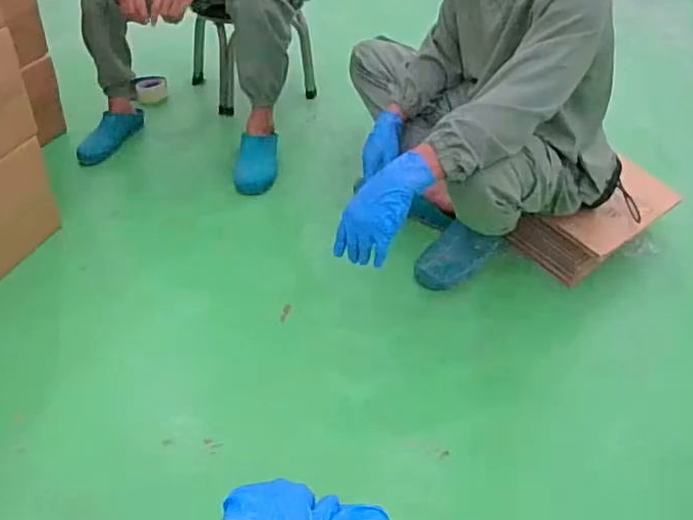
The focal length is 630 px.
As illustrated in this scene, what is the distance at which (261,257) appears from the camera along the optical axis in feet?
4.26

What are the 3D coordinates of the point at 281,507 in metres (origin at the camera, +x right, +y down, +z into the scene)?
(-0.058, 0.228, 0.547)

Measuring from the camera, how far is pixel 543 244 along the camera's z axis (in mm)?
1263

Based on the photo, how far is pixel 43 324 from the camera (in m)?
1.11

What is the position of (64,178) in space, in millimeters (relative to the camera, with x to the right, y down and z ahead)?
(-713, -237, 1510)

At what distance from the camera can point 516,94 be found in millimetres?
895

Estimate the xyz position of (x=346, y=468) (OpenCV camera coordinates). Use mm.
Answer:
(4, 327, 954)

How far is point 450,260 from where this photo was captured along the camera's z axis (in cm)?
123.4

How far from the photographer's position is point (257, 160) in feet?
4.83

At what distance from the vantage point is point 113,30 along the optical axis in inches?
56.17

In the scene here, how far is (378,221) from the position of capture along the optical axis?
3.017 feet

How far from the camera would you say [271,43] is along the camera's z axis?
1311 millimetres
